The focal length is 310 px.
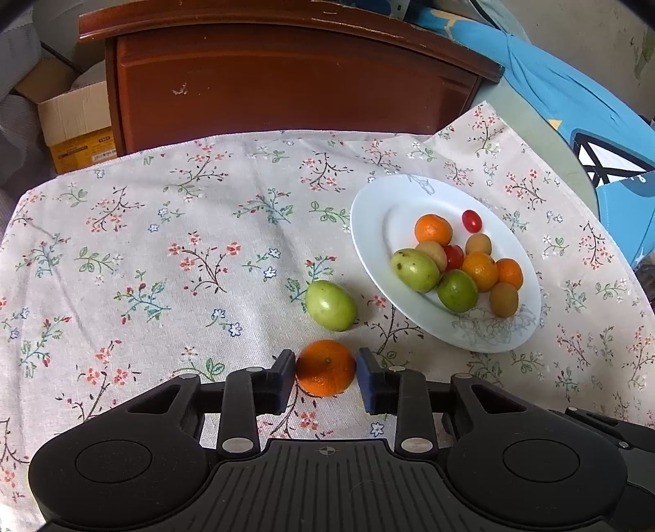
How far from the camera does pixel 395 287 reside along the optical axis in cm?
21.5

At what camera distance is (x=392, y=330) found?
209 mm

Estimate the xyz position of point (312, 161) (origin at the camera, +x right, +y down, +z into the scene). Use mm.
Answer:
(-16, -122, 290)

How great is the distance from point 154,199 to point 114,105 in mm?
115

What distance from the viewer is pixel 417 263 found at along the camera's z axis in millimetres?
206

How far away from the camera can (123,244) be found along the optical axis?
19.6cm

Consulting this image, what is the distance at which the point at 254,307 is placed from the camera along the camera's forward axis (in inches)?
7.58

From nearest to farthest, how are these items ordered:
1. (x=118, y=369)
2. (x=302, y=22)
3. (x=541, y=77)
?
(x=118, y=369), (x=302, y=22), (x=541, y=77)

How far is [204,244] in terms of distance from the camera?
214 millimetres

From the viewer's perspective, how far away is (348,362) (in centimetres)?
16.3

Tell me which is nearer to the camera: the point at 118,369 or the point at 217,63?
the point at 118,369

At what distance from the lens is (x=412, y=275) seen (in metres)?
0.207

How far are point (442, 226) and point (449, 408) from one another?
18.2 cm

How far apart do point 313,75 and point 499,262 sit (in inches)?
10.18

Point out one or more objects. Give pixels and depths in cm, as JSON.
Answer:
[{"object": "tabletop", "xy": [163, 245], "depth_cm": 20.5}]

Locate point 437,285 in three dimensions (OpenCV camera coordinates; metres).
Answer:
(0.084, 0.003, 0.226)

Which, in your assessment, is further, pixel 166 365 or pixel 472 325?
pixel 472 325

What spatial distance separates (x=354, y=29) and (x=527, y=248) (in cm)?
31.4
